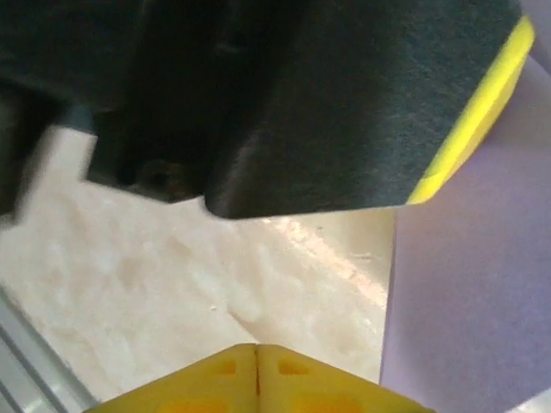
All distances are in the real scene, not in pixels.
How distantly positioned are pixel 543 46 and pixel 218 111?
7.8cm

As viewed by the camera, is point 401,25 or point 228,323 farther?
point 228,323

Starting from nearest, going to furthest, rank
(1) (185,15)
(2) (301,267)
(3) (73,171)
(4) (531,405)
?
1. (1) (185,15)
2. (4) (531,405)
3. (2) (301,267)
4. (3) (73,171)

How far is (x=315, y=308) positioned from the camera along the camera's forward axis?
0.143m

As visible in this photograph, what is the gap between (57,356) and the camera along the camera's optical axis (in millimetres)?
215

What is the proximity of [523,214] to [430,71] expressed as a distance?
5.7 centimetres

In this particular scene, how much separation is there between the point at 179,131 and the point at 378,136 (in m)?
0.032

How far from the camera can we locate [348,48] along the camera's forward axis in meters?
0.067

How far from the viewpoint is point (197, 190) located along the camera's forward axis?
8.0 centimetres

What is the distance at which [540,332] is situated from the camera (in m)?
0.113

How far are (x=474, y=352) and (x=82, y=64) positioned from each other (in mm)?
117

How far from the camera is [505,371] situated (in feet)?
0.387

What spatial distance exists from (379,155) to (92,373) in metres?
0.179

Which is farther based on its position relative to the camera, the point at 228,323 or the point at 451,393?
the point at 228,323

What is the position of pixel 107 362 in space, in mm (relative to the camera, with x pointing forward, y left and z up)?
(196, 72, -67)

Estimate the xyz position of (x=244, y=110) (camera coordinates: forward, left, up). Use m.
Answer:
(0.071, 0.005, 0.015)

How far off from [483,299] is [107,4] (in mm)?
111

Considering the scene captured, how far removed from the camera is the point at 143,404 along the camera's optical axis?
0.221 ft

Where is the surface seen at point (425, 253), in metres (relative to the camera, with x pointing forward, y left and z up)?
(0.124, -0.039, -0.012)

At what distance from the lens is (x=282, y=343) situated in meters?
0.150

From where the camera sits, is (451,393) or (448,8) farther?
(451,393)

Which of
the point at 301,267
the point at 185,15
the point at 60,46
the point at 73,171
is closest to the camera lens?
the point at 60,46

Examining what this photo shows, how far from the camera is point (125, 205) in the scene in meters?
0.179
